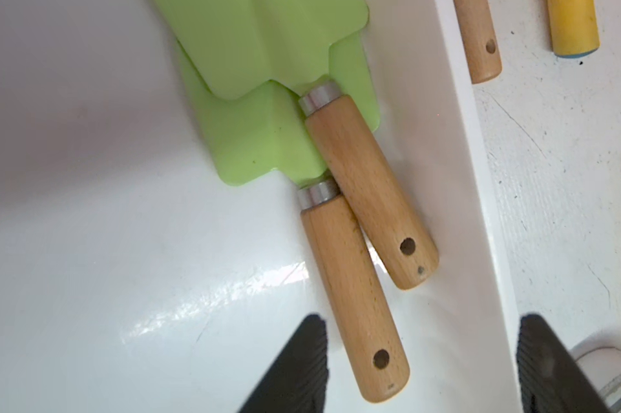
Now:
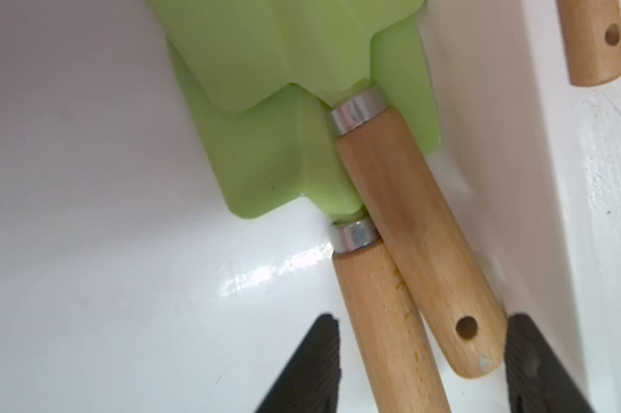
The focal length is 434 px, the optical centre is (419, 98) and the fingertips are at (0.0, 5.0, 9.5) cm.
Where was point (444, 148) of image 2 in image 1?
[384, 129]
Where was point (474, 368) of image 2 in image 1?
[414, 277]
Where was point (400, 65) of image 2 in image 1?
[350, 67]
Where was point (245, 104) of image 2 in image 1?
[237, 93]
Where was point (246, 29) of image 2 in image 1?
[238, 39]
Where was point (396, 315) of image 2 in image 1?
[354, 250]
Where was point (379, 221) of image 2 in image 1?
[340, 175]
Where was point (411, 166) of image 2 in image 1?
[363, 133]
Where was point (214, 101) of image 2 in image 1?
[213, 90]
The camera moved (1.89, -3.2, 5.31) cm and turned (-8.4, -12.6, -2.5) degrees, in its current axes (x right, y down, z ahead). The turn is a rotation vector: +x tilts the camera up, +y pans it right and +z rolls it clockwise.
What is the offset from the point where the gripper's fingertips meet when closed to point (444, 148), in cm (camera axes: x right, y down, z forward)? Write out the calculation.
Same point in image 1: (384, 129)
Lens distortion: small
Without the rotation = (384, 129) rotated by (8.4, 12.6, 2.5) degrees = (480, 66)
Parallax in y = 66 - 148 = -82 px
Pixels from centre = 66 - 98 = -32 px
Depth = (focal length * move down - pixels from centre * move ahead) / parallax = (434 * (-3.2) - (-32) * 5.31) / (-82) = (-1388.8 - (-169.92)) / (-82) = -1218.88 / (-82) = 14.9 cm
Right of the camera = (x - centre x) * depth / focal length = (444 - 419) * 14.9 / 434 = 0.9 cm
Down from the camera = (y - centre y) * depth / focal length = (148 - 98) * 14.9 / 434 = 1.7 cm
From the fingertips = (right, down, depth) - fingertips = (0.9, 1.7, 14.9) - (0.0, 5.0, 9.5) = (0.9, -3.3, 5.4) cm
Is that point where the fingertips would close? no
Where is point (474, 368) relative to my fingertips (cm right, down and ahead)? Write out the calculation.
Same point in image 1: (414, 277)
Lens distortion: small
Without the rotation = (414, 277) rotated by (8.4, 12.6, 2.5) degrees = (503, 211)
Parallax in y = 211 - 368 = -157 px
Pixels from centre = 211 - 98 = 113 px
Depth = (focal length * move down - pixels from centre * move ahead) / parallax = (434 * (-3.2) - 113 * 5.31) / (-157) = (-1388.8 - 600.03) / (-157) = -1988.83 / (-157) = 12.7 cm
Right of the camera ~ 1.6 cm
Down from the camera ~ 7.4 cm
From the fingertips = (right, down, depth) - fingertips = (1.6, 7.4, 12.7) - (0.0, 5.0, 9.5) = (1.6, 2.4, 3.2) cm
Is that point where the fingertips would close? no
